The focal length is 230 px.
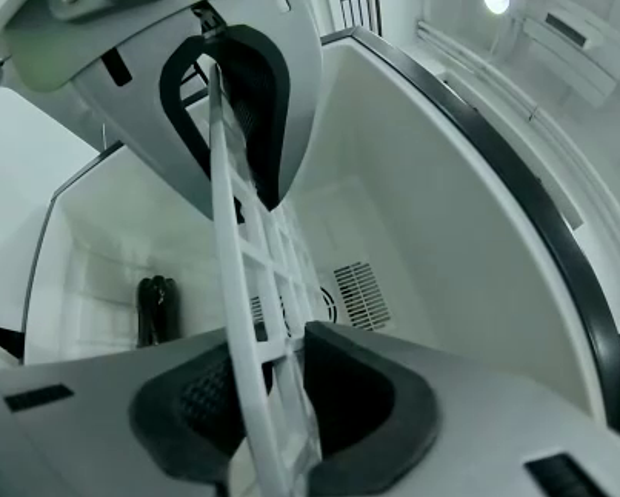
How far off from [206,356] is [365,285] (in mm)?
254

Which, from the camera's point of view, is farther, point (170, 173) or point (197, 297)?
point (197, 297)

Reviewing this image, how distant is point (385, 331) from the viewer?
278 mm

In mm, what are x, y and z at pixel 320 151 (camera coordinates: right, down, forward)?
(16, -127, 288)

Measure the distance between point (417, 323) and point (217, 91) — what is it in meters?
0.30

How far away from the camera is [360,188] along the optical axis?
343 mm

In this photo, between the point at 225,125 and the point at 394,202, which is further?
the point at 394,202

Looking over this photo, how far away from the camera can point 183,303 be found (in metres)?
0.35

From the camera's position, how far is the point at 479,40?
2728 millimetres

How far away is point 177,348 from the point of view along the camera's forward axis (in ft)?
0.24

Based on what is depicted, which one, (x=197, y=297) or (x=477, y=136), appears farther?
(x=197, y=297)

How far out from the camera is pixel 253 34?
0.06 metres

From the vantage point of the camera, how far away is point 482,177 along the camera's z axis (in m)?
0.10

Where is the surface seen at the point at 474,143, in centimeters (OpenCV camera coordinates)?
(9.1, -5.3, 10.4)

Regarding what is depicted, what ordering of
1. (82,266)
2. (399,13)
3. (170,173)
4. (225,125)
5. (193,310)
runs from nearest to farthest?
(170,173), (225,125), (82,266), (193,310), (399,13)

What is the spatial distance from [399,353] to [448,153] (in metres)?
0.11

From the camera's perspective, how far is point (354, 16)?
2.94m

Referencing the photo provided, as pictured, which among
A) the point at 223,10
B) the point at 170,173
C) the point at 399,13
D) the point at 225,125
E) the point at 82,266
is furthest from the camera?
the point at 399,13

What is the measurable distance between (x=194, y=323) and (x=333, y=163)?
32.1cm

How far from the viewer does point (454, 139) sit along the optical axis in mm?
109

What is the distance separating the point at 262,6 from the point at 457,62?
5.34 meters

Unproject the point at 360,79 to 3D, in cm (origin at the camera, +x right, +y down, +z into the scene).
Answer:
(4.9, -15.0, 17.4)

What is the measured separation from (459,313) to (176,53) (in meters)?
0.24
